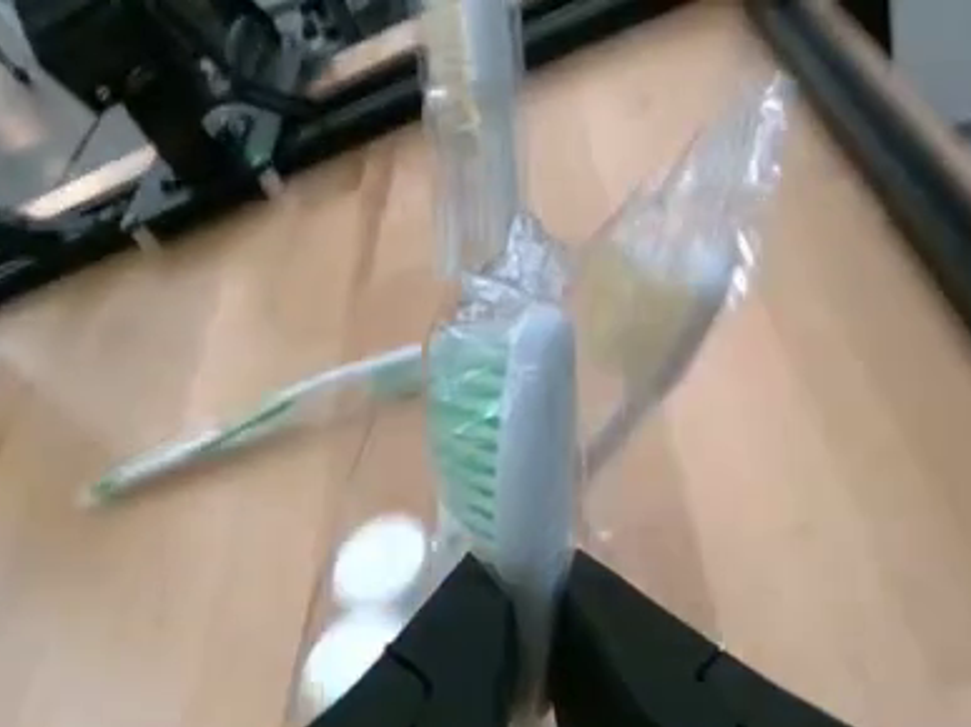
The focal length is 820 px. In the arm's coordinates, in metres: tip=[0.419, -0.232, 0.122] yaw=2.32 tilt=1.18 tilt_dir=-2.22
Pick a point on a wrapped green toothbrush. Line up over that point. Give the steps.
Wrapped green toothbrush: at (493, 447)
Going straight down, the gripper lands at: (536, 584)
Error right in the image ≈ 0.003 m
Error up in the image ≈ 0.003 m
Image right, in the arm's axes = (cos(yaw), sin(yaw)) = (cos(2.32), sin(2.32)) = (-0.681, 0.732)
Image up, in the arm's axes = (-sin(yaw), cos(yaw)) = (-0.732, -0.681)
Move = error right × image right + error up × image up = 0.003 × (-0.681, 0.732) + 0.003 × (-0.732, -0.681) = (-0.004, 0.000) m
Target = tip + move = (0.419, -0.232) + (-0.004, 0.000) = (0.415, -0.232) m
Distance to move = √((-0.004)² + 0.000²) = 0.004 m
Lined up to begin with (within 0.02 m)? 0.004 < 0.02, so yes
